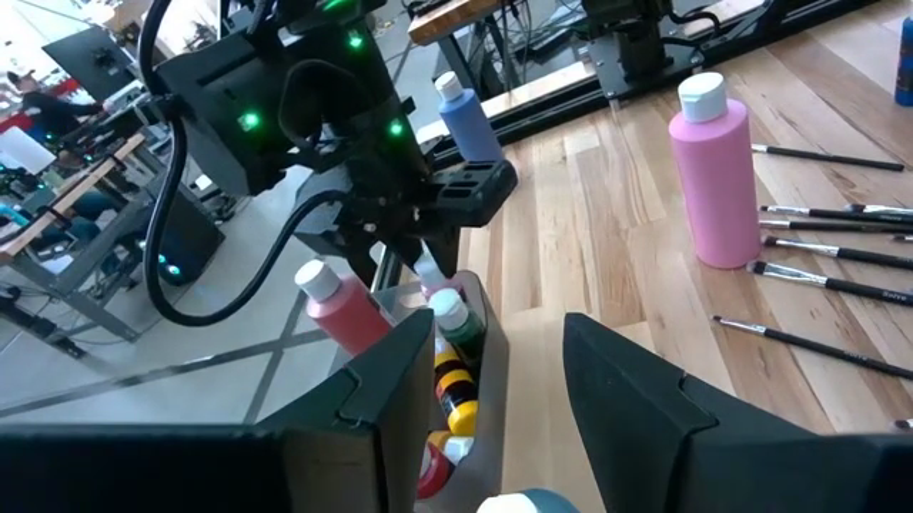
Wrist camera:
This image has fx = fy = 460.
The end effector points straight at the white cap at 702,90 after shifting 0.148 m right and 0.058 m up.
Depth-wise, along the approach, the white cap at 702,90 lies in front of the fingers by 0.224 m.
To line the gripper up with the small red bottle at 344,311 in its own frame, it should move 0.099 m left and 0.102 m down.
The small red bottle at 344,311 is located 0.264 m from the end effector's fingertips.
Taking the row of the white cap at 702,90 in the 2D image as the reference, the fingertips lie below it.
